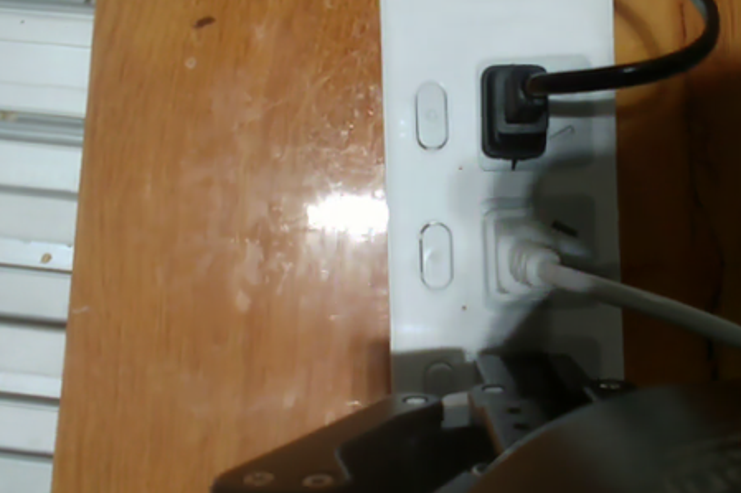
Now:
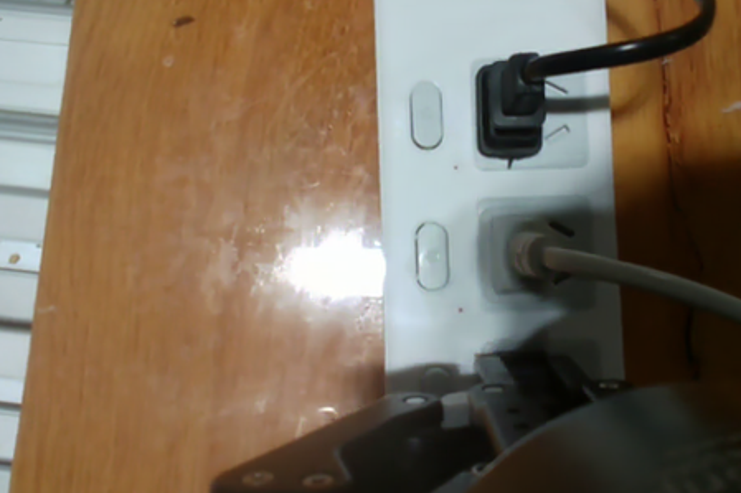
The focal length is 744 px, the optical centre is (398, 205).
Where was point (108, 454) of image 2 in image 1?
[144, 447]
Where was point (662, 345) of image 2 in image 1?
[682, 339]
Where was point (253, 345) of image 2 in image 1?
[281, 342]
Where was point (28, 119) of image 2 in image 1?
[53, 120]
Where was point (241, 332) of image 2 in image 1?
[269, 329]
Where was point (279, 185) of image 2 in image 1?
[303, 185]
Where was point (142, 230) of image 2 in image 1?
[170, 231]
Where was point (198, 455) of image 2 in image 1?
[231, 448]
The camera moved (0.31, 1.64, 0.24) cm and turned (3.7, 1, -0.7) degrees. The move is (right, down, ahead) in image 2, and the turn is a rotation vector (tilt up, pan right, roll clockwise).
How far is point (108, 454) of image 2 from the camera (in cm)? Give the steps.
In image 1: (144, 447)
Lens distortion: small
With the camera's turn undone = (144, 447) rotated by (-3.7, -1, 0.7) degrees = (120, 500)
Shift in y = 500 - 454 = 46 px
Pixels from centre = 500 - 205 = 295 px
Depth = (focal length * move down - pixels from centre * move ahead) / shift = (744 * 1.64 - 295 * 0.24) / 46 = (1220.16 - 70.8) / 46 = 1149.36 / 46 = 25.0 cm
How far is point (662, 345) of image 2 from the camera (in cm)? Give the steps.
In image 1: (682, 339)
Lens distortion: small
With the camera's turn undone = (682, 339) rotated by (-3.7, -1, 0.7) degrees = (669, 392)
Shift in y = 392 - 345 = 47 px
Pixels from centre = 392 - 205 = 187 px
Depth = (focal length * move down - pixels from centre * move ahead) / shift = (744 * 1.64 - 187 * 0.24) / 47 = (1220.16 - 44.88) / 47 = 1175.28 / 47 = 25.0 cm
